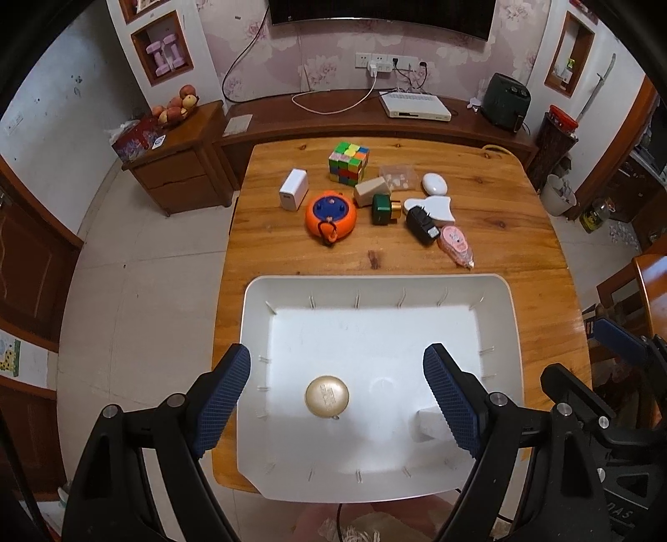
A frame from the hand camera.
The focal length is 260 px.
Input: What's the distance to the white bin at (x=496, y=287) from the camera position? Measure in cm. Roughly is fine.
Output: 27 centimeters
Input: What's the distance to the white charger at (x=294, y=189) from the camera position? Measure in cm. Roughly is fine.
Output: 38 centimeters
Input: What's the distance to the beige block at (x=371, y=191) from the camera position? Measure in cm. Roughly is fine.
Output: 38 centimeters
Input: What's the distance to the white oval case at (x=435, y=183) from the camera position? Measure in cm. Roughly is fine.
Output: 41 centimeters
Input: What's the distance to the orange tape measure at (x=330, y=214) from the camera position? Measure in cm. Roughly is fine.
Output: 37 centimeters
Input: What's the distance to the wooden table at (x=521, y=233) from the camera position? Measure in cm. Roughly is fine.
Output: 39 centimeters
